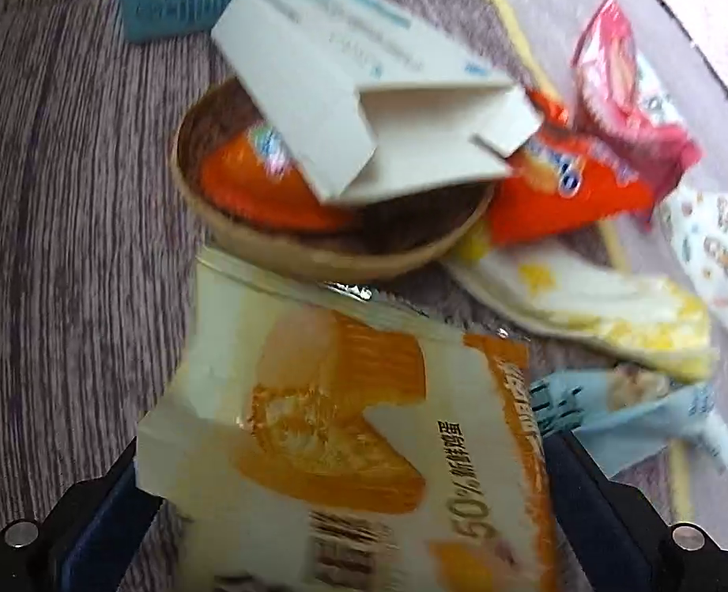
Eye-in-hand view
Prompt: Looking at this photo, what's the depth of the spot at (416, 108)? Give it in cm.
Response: It's about 12.8cm away.

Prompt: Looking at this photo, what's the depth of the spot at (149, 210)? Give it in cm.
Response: It's about 15.9cm away.

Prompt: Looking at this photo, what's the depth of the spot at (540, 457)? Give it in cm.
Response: It's about 10.2cm away.

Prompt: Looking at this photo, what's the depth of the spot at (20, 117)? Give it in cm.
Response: It's about 15.8cm away.

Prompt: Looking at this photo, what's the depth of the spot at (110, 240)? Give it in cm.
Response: It's about 15.2cm away.

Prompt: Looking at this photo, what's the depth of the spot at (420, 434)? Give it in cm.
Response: It's about 10.0cm away.

